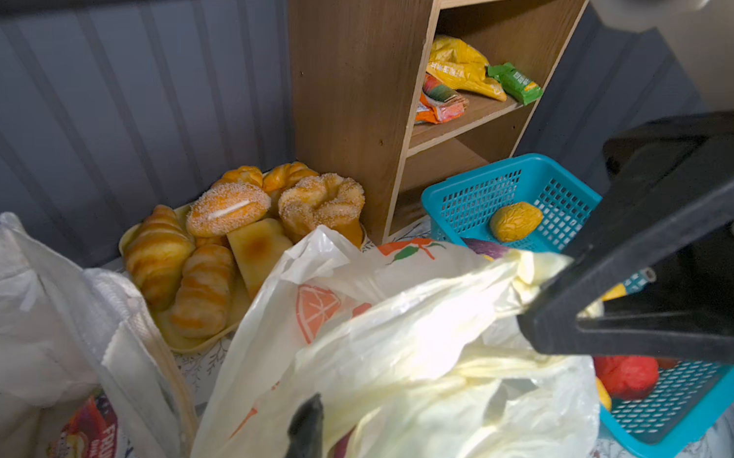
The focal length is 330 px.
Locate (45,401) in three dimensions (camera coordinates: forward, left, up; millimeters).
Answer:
(318, 318, -159)

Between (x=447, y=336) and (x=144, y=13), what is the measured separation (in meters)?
0.446

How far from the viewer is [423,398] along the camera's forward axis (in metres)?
0.087

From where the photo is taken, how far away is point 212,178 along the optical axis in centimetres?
53.4

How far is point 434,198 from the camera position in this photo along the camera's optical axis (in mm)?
469

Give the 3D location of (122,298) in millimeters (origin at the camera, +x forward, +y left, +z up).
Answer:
(178, 133, -36)

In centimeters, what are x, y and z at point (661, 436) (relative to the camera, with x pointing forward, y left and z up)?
(28.9, -26.3, -17.3)

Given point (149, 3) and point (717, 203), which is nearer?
point (717, 203)

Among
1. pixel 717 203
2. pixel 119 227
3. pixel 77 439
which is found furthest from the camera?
pixel 119 227

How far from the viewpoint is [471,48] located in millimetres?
544

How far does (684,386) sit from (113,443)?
1.855 ft

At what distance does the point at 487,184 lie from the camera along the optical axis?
1.709 ft

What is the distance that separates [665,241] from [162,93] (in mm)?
493

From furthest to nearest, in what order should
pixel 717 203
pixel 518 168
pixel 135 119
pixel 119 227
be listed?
pixel 518 168
pixel 119 227
pixel 135 119
pixel 717 203

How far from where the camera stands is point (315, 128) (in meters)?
0.537

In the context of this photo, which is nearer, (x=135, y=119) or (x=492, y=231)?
(x=135, y=119)

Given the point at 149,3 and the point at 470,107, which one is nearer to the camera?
the point at 149,3

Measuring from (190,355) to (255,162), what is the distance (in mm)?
315

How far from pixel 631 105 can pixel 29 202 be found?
84.8 centimetres

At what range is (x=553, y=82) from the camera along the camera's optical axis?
0.613 metres

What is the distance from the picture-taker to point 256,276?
1.330ft

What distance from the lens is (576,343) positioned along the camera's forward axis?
0.106 m

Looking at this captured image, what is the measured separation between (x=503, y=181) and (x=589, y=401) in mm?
461
